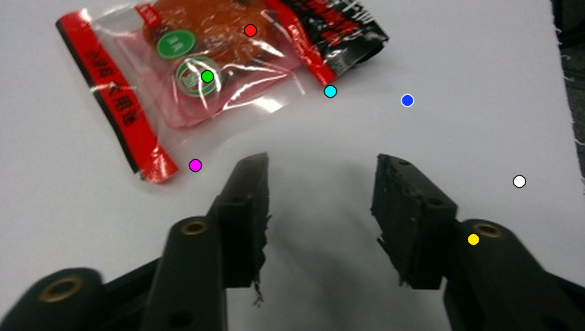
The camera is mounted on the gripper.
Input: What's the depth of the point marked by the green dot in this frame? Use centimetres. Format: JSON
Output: {"estimate_cm": 13.7}
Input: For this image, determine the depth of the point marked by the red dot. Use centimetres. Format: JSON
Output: {"estimate_cm": 14.6}
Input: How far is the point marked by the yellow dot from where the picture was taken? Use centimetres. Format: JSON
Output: {"estimate_cm": 6.2}
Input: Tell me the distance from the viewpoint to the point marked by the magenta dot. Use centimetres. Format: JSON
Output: {"estimate_cm": 13.0}
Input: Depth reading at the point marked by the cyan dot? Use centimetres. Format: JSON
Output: {"estimate_cm": 15.3}
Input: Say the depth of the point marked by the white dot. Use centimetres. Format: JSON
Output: {"estimate_cm": 13.2}
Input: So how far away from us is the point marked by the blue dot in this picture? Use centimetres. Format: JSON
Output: {"estimate_cm": 15.2}
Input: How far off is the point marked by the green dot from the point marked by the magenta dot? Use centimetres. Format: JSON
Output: {"estimate_cm": 4.2}
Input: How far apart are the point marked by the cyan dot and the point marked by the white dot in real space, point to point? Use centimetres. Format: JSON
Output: {"estimate_cm": 9.5}
